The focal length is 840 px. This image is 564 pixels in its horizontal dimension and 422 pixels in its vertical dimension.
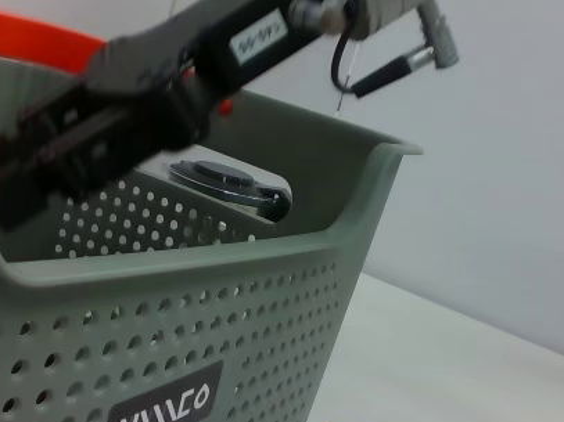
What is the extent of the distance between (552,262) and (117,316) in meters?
0.738

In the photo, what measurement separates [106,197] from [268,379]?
20.9 centimetres

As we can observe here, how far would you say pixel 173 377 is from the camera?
0.845ft

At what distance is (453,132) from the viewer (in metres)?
0.936

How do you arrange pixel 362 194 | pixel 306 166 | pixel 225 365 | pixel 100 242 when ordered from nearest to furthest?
1. pixel 225 365
2. pixel 362 194
3. pixel 306 166
4. pixel 100 242

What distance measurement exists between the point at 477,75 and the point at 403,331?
0.300m

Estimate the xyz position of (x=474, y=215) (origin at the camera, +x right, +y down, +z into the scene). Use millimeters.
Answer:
(208, 5, 926)

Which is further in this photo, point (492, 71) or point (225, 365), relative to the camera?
point (492, 71)

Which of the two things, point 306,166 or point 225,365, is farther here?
point 306,166

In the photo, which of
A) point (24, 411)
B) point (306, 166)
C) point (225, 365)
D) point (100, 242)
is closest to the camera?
point (24, 411)

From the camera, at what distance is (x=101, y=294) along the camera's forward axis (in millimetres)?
212

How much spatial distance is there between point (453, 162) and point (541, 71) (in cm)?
12.7

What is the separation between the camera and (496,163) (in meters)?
0.914

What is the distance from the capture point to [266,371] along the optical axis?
1.055 feet

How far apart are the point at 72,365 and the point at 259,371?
0.113m

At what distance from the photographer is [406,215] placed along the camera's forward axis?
0.965 metres

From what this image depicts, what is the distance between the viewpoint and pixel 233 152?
458 millimetres

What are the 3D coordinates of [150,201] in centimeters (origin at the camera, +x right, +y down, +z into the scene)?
(-7.6, -0.6, 48.3)

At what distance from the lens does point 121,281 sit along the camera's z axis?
0.212m

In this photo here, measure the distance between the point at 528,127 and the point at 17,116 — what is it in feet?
1.895

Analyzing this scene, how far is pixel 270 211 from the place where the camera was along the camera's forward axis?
617 millimetres

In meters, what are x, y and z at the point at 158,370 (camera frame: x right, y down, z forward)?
(-0.037, 0.048, 0.248)

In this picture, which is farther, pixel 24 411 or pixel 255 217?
pixel 255 217
